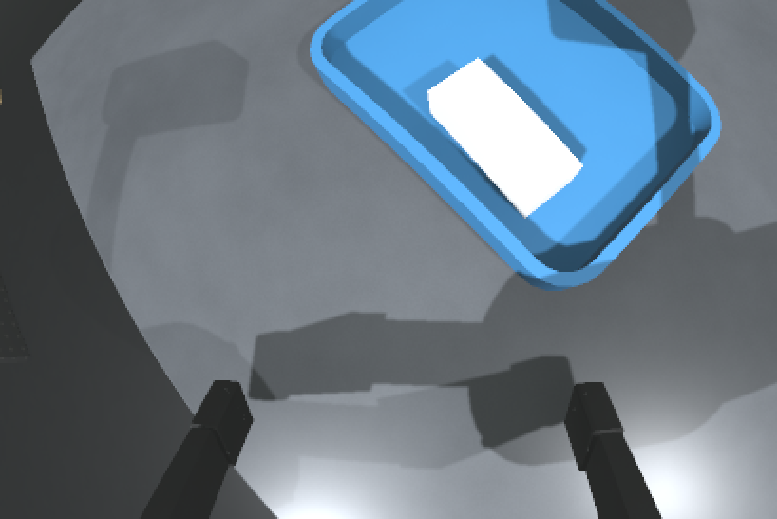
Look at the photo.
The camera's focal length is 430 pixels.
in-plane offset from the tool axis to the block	right: 1.3 inches and up: 3.1 inches
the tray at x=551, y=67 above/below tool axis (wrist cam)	up: 4.1 inches
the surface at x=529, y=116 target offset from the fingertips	right: 1.6 inches, up: 3.3 inches and forward: 1.8 inches
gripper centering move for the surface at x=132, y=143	left: 5.3 inches and up: 3.2 inches
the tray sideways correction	right: 2.3 inches
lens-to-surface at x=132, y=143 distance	6.3 inches
